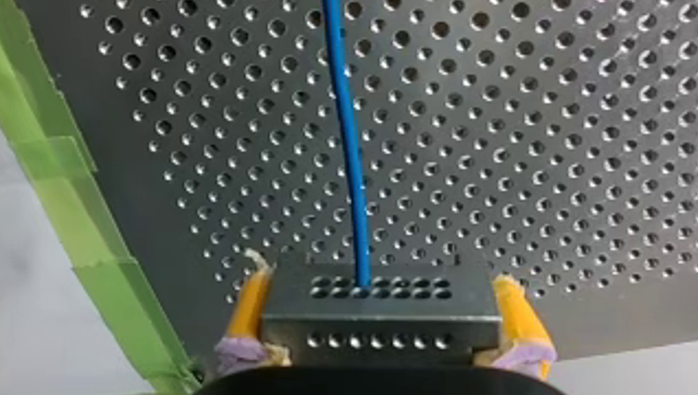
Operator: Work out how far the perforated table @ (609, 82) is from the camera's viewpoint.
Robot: ~34.4 centimeters
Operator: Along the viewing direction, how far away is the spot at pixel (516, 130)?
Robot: ~36.3 centimeters
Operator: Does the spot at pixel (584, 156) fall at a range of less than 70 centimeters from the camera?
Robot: yes
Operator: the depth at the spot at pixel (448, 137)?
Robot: ~36.8 centimeters
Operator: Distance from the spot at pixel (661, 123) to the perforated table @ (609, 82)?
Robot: ~4.1 centimeters
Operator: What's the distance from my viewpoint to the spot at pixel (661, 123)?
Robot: ~35.6 centimeters
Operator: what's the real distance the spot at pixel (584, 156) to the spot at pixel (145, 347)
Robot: ~32.5 centimeters
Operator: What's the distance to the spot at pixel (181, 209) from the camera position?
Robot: ~40.5 centimeters
